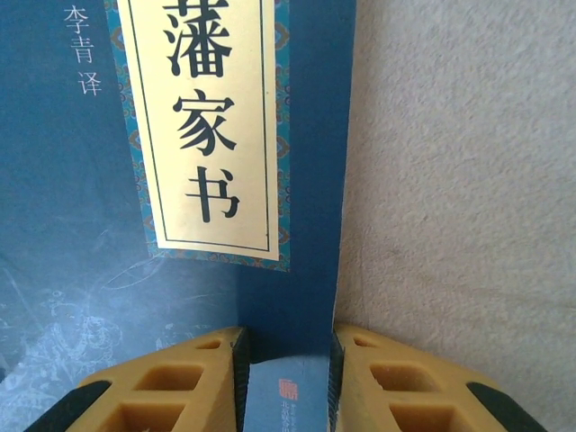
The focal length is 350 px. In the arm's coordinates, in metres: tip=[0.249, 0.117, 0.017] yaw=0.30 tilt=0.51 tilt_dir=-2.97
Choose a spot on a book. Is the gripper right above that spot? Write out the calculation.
Book: at (181, 226)
Going straight down, the gripper lands at: (293, 348)
Gap right in the picture: about -0.023 m
Gap up in the picture: about 0.035 m
Picture right, in the arm's axes = (cos(yaw), sin(yaw)) = (cos(0.30), sin(0.30)) = (0.955, 0.296)
Picture up, in the arm's axes = (-sin(yaw), cos(yaw)) = (-0.296, 0.955)
Move = gap right * picture right + gap up * picture up = -0.023 * (0.955, 0.296) + 0.035 * (-0.296, 0.955) = (-0.032, 0.027) m
Goal = tip + move = (0.249, 0.117) + (-0.032, 0.027) = (0.217, 0.144) m
Distance to move = sqrt((-0.032)^2 + 0.027^2) = 0.042 m
Lined up (within 0.02 m)? 0.042 >= 0.02, so no
